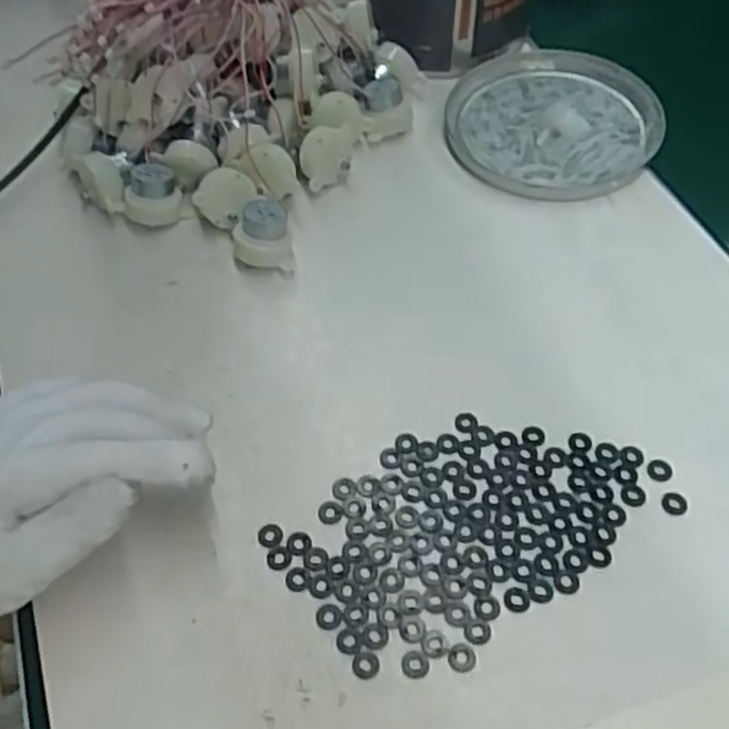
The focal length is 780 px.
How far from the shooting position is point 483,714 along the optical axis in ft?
0.97

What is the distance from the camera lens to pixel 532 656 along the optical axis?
1.012 feet

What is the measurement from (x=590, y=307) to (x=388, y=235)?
0.12m

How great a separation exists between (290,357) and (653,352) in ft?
0.60

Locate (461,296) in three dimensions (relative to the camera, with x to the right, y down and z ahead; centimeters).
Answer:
(5.4, -3.8, 43.3)

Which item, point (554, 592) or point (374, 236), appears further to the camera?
point (374, 236)

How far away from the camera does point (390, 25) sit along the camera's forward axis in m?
0.50

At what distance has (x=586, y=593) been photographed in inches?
12.66

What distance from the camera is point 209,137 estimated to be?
452 mm

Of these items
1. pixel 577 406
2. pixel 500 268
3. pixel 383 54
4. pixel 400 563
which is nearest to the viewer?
pixel 400 563

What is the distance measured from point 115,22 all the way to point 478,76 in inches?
9.24

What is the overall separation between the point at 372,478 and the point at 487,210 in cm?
18.7

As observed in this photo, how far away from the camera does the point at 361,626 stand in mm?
315

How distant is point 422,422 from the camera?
0.37 meters

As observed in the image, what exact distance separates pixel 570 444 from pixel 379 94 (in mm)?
244

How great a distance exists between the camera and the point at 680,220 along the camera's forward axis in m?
0.44

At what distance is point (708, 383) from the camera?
37.6 centimetres

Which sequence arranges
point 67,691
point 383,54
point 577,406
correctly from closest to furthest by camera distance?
point 67,691
point 577,406
point 383,54

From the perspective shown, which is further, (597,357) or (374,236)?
(374,236)

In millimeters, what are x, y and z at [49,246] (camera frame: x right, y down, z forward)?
(-181, -68, 445)

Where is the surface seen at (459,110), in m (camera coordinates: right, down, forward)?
(0.061, -0.162, 0.496)

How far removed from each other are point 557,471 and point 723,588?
80 mm

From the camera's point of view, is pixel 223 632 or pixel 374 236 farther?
pixel 374 236
